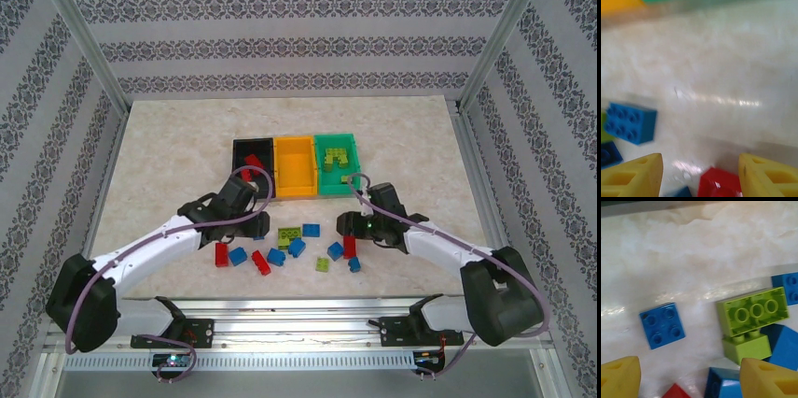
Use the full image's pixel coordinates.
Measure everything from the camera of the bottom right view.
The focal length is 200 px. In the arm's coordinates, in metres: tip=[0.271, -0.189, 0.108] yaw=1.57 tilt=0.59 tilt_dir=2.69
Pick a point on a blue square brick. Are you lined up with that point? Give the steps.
Blue square brick: at (662, 326)
Where the gripper would land: (664, 341)
Gap right in the image ≈ -0.002 m
Gap up in the image ≈ 0.013 m
Image right, in the arm's axes = (cos(yaw), sin(yaw)) = (cos(1.57), sin(1.57)) = (0.001, 1.000)
Image up, in the arm's axes = (-sin(yaw), cos(yaw)) = (-1.000, 0.001)
Move = gap right × image right + gap up × image up = -0.002 × (0.001, 1.000) + 0.013 × (-1.000, 0.001) = (-0.013, -0.002) m
New position = tip + move = (0.271, -0.189) + (-0.013, -0.002) = (0.258, -0.191) m
Length of the move = √((-0.013)² + (-0.002)²) = 0.013 m
Lined up (within 0.02 m)? 0.013 < 0.02, so yes
